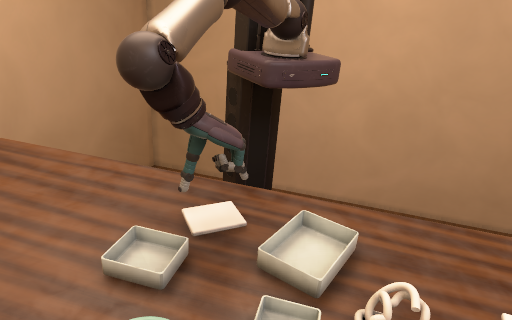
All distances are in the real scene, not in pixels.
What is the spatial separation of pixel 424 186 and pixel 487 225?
1.394 feet

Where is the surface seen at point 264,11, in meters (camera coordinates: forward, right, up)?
(0.854, 0.020, 0.357)

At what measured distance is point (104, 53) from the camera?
180.5cm

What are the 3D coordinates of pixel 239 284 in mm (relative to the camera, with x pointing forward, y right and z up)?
(505, -23, -177)

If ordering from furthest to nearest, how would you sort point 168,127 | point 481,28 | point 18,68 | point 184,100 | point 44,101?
point 168,127
point 481,28
point 44,101
point 18,68
point 184,100

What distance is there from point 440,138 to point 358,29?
74.2 cm

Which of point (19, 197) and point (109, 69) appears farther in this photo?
point (109, 69)

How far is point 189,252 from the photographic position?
0.56 m

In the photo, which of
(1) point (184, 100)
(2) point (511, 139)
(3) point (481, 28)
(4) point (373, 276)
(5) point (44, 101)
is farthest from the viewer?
(2) point (511, 139)

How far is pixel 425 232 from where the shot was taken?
26.04 inches

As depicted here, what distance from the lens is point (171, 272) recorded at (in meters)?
0.50

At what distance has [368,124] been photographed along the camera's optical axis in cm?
201.3

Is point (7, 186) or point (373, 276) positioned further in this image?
point (7, 186)

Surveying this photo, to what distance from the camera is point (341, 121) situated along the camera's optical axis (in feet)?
6.71

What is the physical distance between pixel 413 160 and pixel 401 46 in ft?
2.09

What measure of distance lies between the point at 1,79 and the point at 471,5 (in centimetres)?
203.0

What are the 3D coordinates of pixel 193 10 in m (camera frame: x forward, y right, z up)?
(0.542, -0.095, 0.228)

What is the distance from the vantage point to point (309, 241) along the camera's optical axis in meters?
0.60

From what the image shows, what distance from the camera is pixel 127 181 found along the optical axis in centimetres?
75.3

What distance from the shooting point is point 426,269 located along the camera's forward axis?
0.57 m

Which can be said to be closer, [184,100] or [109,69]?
[184,100]

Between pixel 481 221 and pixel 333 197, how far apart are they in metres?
0.85

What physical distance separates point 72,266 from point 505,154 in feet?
6.92
